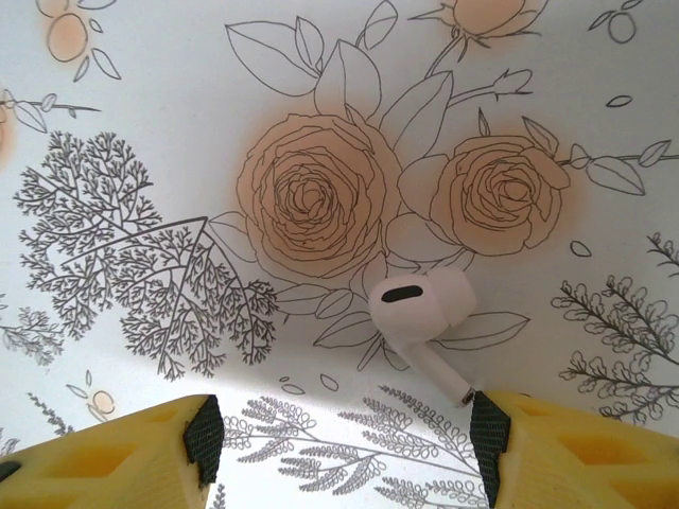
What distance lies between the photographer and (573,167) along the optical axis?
0.084 metres

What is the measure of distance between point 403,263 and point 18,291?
117 millimetres

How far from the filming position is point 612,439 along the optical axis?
0.069 meters

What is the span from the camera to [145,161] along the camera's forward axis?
0.351ft

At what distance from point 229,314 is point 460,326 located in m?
0.058

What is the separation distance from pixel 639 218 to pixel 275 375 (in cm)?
9.1

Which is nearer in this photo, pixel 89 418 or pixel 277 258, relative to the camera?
pixel 277 258

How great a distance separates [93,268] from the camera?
0.117 meters

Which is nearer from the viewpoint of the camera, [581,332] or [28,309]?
[581,332]

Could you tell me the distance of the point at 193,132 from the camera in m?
0.103

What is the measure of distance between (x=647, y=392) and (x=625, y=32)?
0.242 ft

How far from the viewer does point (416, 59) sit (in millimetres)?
88

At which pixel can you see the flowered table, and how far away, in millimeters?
(128,127), 107 millimeters

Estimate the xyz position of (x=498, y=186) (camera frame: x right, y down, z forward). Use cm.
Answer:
(3.3, -1.5, 8.8)

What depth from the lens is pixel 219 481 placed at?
11.9 cm

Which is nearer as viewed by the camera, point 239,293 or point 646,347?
point 646,347

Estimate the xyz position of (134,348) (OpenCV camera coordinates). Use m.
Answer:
(-0.060, 0.027, 0.118)

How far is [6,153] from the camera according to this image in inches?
4.61
